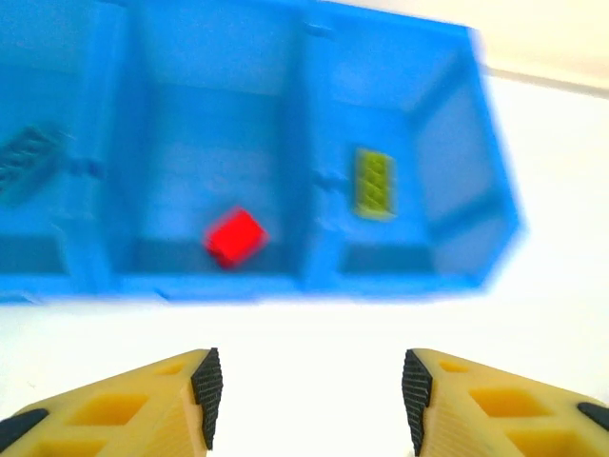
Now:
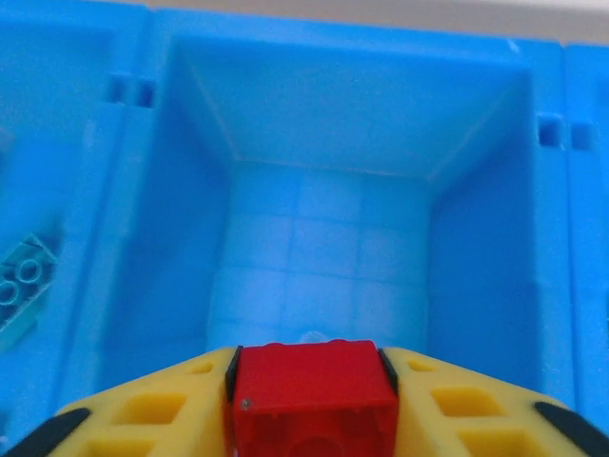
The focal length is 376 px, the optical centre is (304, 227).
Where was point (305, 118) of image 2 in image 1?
[204, 39]
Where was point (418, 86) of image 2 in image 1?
[259, 15]
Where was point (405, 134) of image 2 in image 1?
[259, 52]
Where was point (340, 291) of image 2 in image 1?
[230, 153]
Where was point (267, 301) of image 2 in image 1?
[185, 159]
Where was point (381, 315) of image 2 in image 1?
[256, 165]
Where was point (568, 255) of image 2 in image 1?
[322, 73]
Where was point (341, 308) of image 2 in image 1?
[232, 162]
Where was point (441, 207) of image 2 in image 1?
[285, 102]
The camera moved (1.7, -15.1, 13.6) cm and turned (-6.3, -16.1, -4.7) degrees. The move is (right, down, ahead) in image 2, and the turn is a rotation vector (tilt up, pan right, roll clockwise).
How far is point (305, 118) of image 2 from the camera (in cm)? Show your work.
In image 1: (204, 39)
Lens distortion: small
With the camera's turn undone = (204, 39) rotated by (6.3, 16.1, 4.7) degrees = (327, -13)
Shift in y = -13 − 118 = -131 px
Pixels from centre = -13 − 227 = -240 px
Depth = (focal length × move down − pixels from centre × move ahead) / shift = (376 × (-15.1) − (-240) × 13.6) / (-131) = (-5677.6 − (-3264)) / (-131) = -2413.6 / (-131) = 18.4 cm
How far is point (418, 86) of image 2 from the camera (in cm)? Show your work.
In image 1: (259, 15)
Lens distortion: small
With the camera's turn undone = (259, 15) rotated by (6.3, 16.1, 4.7) degrees = (387, -46)
Shift in y = -46 − 86 = -132 px
Pixels from centre = -46 − 227 = -273 px
Depth = (focal length × move down − pixels from centre × move ahead) / shift = (376 × (-15.1) − (-273) × 13.6) / (-132) = (-5677.6 − (-3712.8)) / (-132) = -1964.8 / (-132) = 14.9 cm
